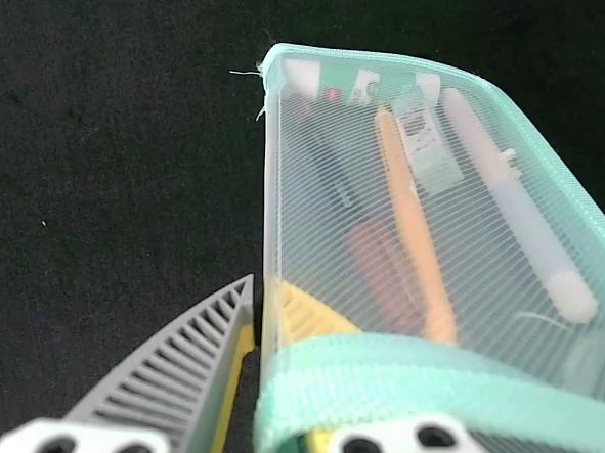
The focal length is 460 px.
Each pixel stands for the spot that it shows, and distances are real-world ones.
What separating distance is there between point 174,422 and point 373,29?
0.228 metres

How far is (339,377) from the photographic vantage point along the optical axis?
0.090 meters

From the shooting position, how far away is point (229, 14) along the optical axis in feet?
0.817

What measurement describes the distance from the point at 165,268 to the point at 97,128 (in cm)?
8.6

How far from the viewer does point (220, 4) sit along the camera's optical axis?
24.9cm

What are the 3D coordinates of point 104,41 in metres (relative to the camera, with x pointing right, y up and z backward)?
(-0.108, 0.102, -0.250)

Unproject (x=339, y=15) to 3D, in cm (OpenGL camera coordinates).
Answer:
(2.0, 11.3, -24.9)

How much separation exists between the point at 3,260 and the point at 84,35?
134 millimetres

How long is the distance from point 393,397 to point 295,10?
0.221m

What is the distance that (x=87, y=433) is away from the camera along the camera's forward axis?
72mm

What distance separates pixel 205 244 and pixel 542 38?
0.703 feet

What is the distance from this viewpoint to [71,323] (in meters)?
0.262

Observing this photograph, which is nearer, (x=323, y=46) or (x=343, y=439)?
(x=343, y=439)

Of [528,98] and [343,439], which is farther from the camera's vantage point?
[528,98]

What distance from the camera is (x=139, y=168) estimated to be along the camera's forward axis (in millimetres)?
255

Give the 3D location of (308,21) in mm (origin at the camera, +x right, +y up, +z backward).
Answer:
(3, 110, -250)

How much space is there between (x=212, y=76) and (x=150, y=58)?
1.38 inches

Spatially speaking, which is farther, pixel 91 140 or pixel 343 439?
pixel 91 140

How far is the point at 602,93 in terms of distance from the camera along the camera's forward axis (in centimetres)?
25.7

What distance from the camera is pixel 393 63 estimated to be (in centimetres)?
21.7

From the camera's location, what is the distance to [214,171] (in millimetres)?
256
